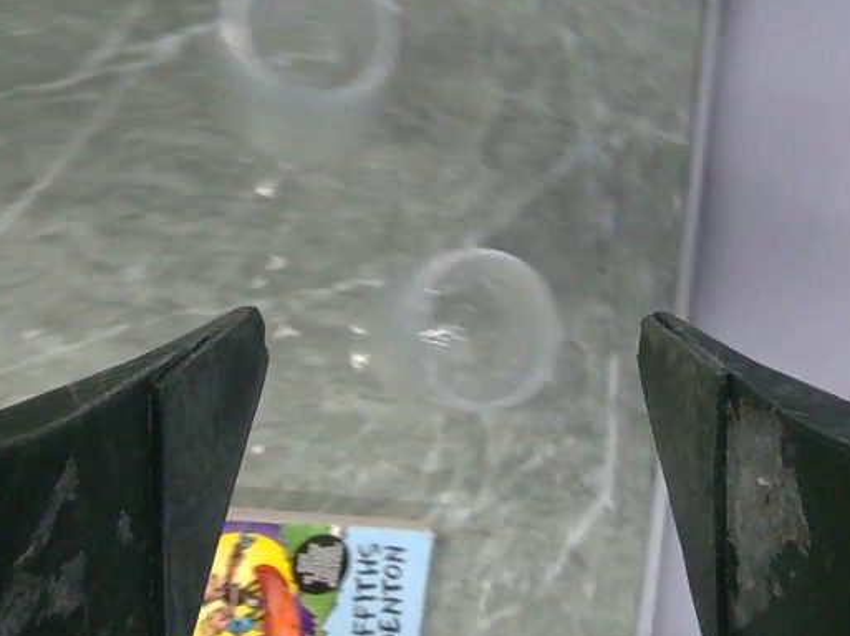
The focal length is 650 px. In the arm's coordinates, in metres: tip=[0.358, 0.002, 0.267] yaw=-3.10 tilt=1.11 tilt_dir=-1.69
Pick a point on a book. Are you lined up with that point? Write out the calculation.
Book: at (295, 578)
Going straight down, the gripper lands at: (337, 353)
Error right in the image ~ -0.020 m
Error up in the image ~ -0.119 m
Image right, in the arm's axes = (cos(yaw), sin(yaw)) = (cos(-3.10), sin(-3.10)) = (-0.999, -0.042)
Image up, in the arm's axes = (-sin(yaw), cos(yaw)) = (0.042, -0.999)
Move = error right * image right + error up * image up = -0.020 * (-0.999, -0.042) + (-0.119) * (0.042, -0.999) = (0.015, 0.120) m
New position = tip + move = (0.358, 0.002) + (0.015, 0.120) = (0.373, 0.122) m
Distance to move = sqrt(0.015**2 + 0.120**2) = 0.121 m
Lined up (within 0.02 m)? 0.121 >= 0.02, so no
